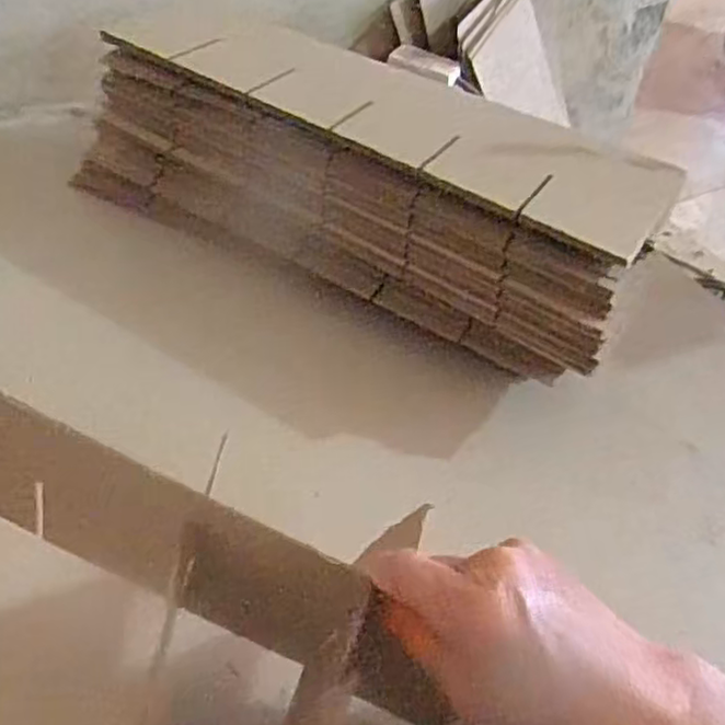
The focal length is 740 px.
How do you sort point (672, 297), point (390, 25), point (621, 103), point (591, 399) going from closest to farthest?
point (591, 399), point (672, 297), point (390, 25), point (621, 103)

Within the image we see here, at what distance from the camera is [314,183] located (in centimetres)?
56.5

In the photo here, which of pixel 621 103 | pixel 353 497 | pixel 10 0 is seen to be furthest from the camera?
pixel 621 103

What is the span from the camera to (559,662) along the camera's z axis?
0.833 feet

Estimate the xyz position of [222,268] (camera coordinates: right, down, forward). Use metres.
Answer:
(-0.118, -0.079, 0.622)

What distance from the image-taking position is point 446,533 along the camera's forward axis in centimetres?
49.4

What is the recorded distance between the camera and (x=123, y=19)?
77.2 centimetres

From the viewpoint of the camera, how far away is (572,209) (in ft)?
1.900

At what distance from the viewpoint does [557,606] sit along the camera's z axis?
27.1 cm

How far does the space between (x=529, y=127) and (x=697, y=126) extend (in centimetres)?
135.0

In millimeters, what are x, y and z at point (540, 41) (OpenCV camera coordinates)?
(248, -449, 1031)

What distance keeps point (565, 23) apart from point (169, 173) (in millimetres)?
701

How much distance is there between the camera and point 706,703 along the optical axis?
260 mm

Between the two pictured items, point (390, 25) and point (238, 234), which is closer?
point (238, 234)

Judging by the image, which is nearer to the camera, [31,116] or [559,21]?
[31,116]

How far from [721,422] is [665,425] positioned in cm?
4.3

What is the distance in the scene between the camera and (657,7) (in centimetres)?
113.7

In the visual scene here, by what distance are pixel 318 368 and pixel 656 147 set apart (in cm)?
146.1

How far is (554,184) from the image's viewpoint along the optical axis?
0.570 metres

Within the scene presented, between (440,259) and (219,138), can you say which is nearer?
(440,259)

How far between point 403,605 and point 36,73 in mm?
713

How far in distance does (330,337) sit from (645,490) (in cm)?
26.4

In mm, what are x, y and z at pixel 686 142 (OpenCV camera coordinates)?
(761, -516, 1736)
